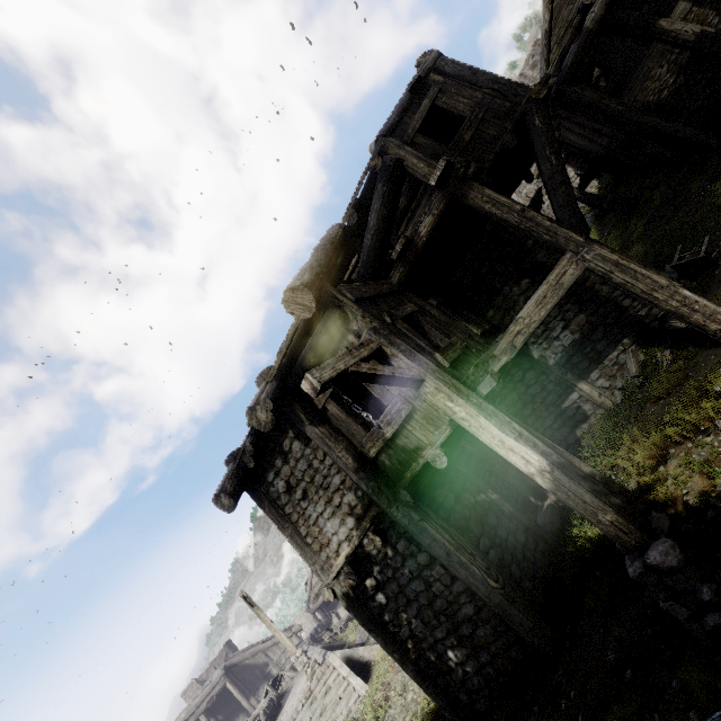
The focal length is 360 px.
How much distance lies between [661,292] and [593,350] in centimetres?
284

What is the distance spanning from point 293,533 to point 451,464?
143 inches

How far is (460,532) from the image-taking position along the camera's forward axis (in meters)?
6.11

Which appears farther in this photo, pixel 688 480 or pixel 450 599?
pixel 450 599

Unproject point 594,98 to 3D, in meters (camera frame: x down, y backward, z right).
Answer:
(-8.57, -11.79, 7.64)

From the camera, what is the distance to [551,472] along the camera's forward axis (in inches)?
148

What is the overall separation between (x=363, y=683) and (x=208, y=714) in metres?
22.7

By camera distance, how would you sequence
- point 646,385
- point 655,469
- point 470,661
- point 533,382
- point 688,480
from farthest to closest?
1. point 533,382
2. point 646,385
3. point 470,661
4. point 655,469
5. point 688,480

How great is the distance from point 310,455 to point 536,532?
4.61 meters

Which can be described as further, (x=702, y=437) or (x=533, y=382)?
(x=533, y=382)

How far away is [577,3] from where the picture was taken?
13000 millimetres

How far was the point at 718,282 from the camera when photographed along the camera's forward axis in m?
7.01

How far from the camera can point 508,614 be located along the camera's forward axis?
538cm

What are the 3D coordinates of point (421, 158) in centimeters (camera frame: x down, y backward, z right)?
(-406, -723, 123)

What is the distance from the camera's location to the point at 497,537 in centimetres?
639

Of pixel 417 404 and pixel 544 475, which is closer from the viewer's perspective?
pixel 544 475

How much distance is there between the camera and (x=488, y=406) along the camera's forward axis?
13.5 feet

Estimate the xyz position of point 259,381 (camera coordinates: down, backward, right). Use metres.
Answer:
(0.41, -7.05, -1.97)

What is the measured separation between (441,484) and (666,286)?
503 cm

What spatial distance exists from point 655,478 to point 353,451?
455 cm

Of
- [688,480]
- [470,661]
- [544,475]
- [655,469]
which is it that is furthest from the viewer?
[470,661]

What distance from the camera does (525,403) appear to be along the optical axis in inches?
372

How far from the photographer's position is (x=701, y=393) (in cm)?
538
